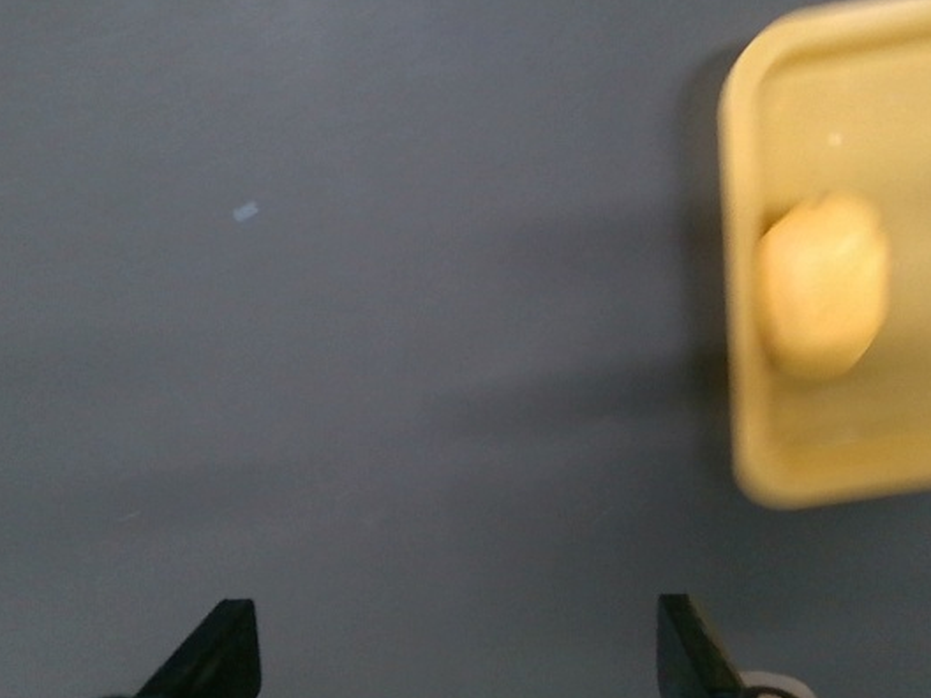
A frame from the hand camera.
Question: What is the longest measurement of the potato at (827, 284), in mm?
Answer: approx. 94 millimetres

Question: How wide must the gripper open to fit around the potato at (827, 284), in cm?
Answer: approx. 6.4 centimetres

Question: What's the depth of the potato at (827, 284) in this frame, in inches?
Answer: approx. 13.1 inches

